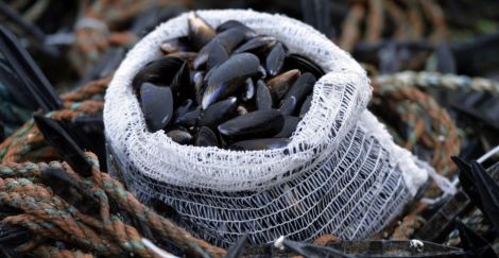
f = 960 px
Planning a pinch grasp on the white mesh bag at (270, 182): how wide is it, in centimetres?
20.6 centimetres
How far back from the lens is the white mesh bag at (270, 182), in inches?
33.2 inches
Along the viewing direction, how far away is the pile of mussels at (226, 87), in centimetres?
88.2 centimetres
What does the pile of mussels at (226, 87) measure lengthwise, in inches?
6.6 inches
